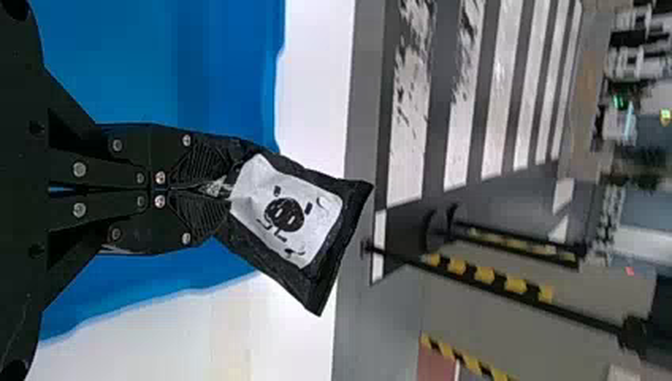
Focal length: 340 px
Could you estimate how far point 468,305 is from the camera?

~232.7 centimetres

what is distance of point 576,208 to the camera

~781.6 centimetres

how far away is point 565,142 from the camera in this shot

~559.4 centimetres

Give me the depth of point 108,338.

~30.2 centimetres

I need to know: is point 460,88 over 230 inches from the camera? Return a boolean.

False

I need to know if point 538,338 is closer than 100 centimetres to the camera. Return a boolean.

False

